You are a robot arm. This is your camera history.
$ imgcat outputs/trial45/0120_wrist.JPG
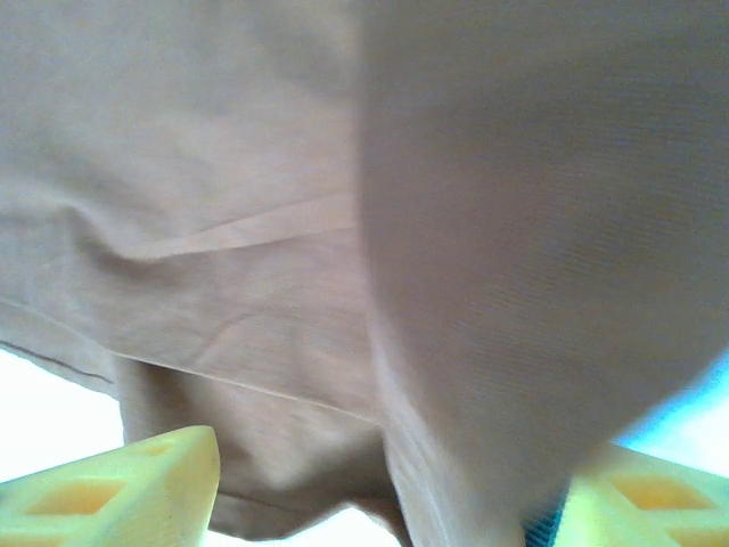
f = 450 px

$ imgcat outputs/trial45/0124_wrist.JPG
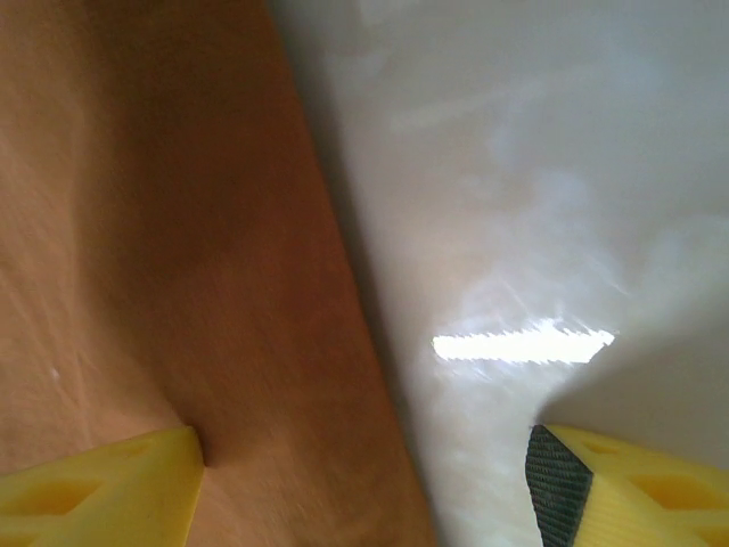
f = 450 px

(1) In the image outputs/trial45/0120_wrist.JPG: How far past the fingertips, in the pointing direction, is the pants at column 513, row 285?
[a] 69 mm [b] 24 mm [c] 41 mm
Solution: a
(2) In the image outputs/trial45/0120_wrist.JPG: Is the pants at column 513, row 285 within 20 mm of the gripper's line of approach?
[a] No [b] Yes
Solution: a
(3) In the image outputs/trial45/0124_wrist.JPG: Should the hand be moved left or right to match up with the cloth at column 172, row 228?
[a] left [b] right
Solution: a
